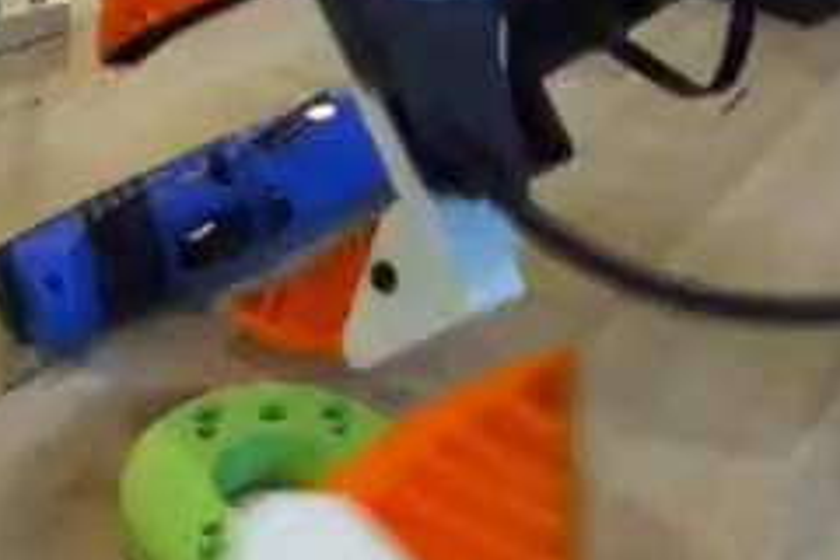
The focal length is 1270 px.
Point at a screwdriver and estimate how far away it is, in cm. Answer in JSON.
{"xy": [194, 222], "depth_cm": 44.3}
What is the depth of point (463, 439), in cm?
14.8
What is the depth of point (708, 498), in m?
0.425
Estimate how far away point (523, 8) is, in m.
0.349
